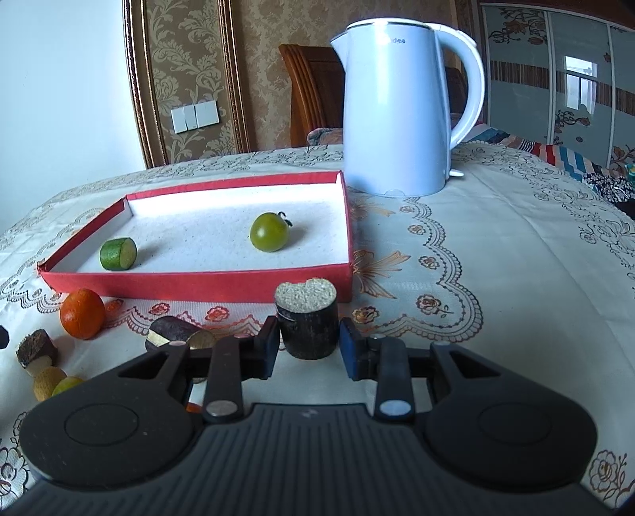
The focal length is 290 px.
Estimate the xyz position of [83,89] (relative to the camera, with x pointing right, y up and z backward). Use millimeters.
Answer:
(-770, 553, -678)

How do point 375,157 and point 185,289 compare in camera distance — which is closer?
point 185,289

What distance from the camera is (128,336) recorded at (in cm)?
18.6

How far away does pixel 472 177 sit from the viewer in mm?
404

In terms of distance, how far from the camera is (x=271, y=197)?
35.6cm

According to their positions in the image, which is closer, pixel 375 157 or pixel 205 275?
pixel 205 275

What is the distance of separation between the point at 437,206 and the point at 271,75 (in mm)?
1086

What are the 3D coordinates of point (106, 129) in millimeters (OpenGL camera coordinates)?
(-700, 419, -785)

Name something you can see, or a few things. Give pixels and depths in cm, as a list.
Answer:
- dark cut cylinder (307,319): 12.4 cm

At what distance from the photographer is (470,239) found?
255 millimetres

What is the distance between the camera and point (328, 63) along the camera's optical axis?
115.5 cm

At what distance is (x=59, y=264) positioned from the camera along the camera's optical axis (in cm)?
24.9

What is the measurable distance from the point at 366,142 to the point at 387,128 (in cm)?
3.3

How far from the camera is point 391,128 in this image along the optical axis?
327 millimetres

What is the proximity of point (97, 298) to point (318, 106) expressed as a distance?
1176 mm

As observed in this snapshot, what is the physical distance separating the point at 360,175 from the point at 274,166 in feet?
0.613

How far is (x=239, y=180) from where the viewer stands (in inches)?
13.89

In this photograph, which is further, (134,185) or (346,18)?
(346,18)
